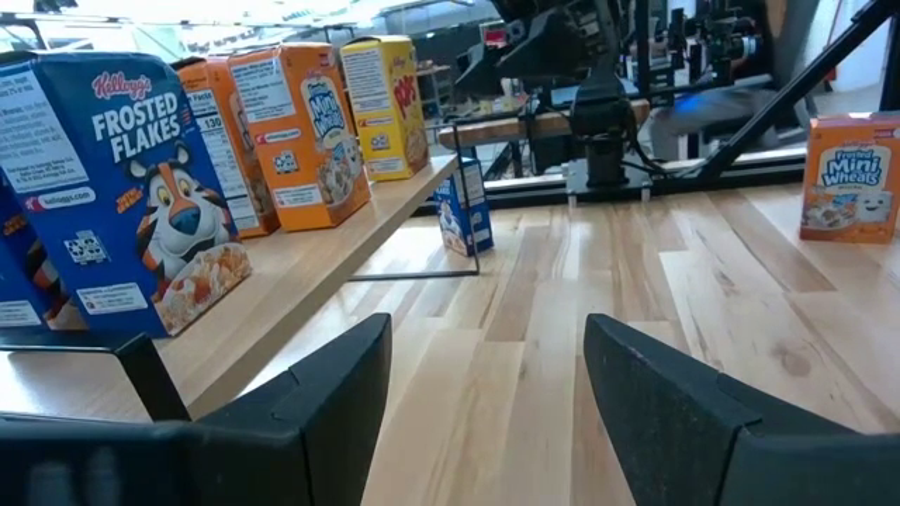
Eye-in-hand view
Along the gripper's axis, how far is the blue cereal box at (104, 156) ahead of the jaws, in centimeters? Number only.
8.8
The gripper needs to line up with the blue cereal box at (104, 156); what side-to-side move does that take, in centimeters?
left: 15.1
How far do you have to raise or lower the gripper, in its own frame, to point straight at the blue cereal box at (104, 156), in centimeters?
up: 3.1
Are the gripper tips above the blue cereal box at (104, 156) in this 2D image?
no
